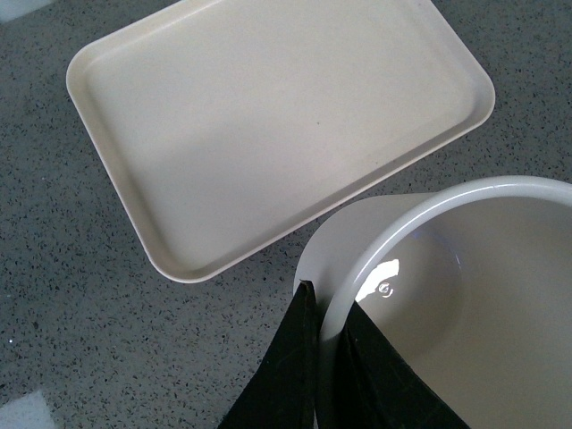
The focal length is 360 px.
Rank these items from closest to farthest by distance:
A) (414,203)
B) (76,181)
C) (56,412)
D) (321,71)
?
(414,203), (56,412), (76,181), (321,71)

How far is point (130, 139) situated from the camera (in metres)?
0.29

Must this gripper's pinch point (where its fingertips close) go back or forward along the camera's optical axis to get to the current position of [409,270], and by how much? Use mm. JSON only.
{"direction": "forward", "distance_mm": 67}

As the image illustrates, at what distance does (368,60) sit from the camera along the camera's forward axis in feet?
1.02

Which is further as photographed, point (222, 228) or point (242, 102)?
point (242, 102)

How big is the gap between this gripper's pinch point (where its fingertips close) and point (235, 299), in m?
0.17

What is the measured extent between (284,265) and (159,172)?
0.405 feet

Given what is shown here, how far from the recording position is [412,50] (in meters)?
0.31

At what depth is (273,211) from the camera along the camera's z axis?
0.897ft

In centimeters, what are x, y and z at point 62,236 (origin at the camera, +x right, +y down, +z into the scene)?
(-16.8, 1.2, 26.6)

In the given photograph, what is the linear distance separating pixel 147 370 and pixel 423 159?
0.26 metres

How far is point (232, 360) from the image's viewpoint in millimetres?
246

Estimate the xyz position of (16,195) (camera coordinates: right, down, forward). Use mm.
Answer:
(-209, -19, 275)

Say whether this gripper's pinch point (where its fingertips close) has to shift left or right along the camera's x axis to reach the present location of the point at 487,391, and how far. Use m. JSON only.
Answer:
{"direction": "right", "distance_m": 0.066}

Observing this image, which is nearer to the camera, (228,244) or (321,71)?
(228,244)

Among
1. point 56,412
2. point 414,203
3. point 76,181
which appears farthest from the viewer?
point 76,181

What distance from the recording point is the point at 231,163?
28.4 centimetres

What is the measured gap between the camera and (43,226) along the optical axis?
0.27 meters

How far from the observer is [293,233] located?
0.27 meters

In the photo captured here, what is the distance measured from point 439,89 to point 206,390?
11.76 inches

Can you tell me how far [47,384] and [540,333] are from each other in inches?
11.23

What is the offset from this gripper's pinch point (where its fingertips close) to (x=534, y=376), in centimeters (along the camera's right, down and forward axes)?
(7.7, 3.2, 1.9)

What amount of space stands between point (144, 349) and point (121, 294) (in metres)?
0.04

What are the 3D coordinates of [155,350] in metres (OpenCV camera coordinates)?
(-0.090, 0.091, 0.247)

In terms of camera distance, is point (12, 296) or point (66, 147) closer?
point (12, 296)

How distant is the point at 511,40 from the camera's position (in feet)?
1.04

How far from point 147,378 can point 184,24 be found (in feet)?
0.96
